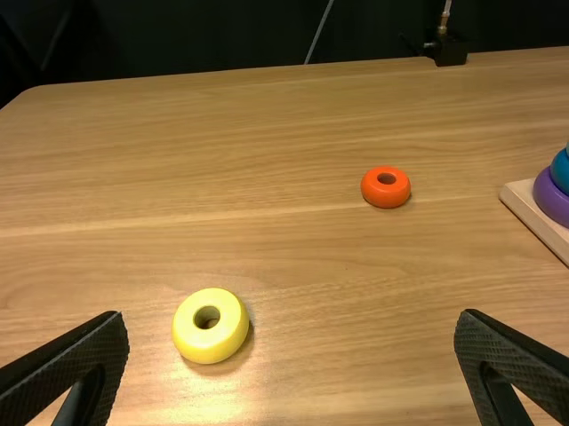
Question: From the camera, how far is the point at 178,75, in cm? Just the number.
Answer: 56.8

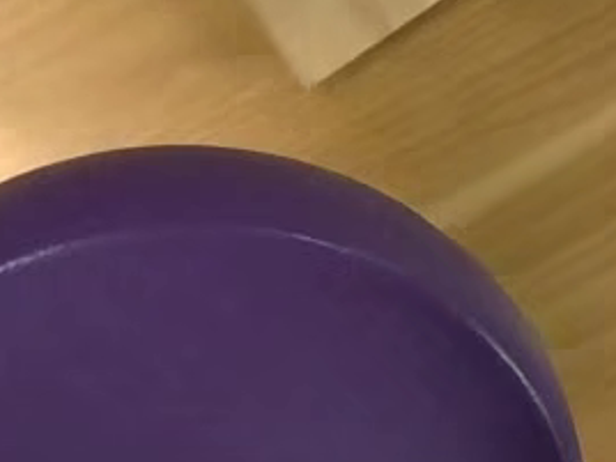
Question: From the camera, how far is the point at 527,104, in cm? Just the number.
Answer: 32.8

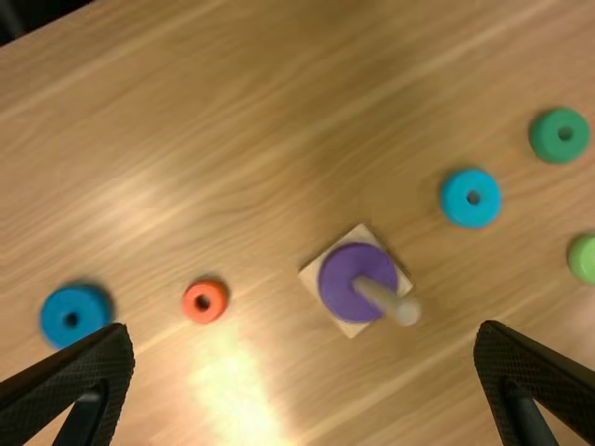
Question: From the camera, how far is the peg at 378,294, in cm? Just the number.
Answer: 25.4

